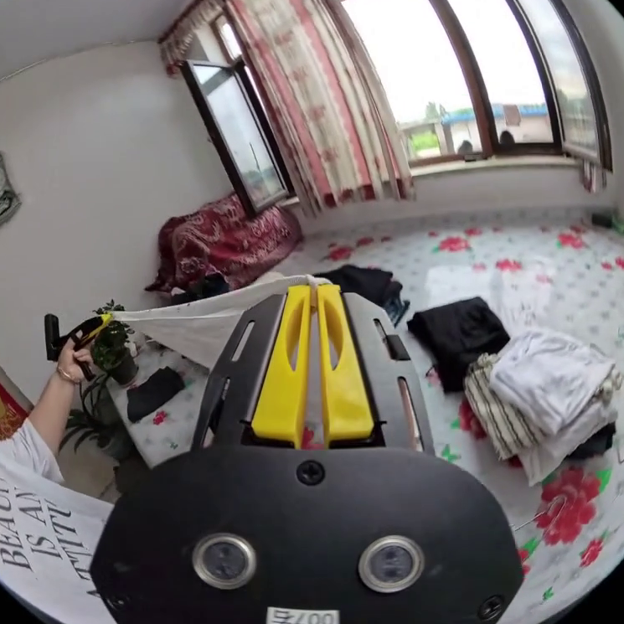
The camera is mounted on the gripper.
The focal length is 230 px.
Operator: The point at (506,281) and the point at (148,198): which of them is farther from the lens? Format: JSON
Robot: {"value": "point at (148,198)"}
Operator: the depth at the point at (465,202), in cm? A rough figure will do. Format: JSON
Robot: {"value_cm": 138}
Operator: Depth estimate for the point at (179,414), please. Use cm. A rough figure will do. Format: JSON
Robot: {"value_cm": 94}
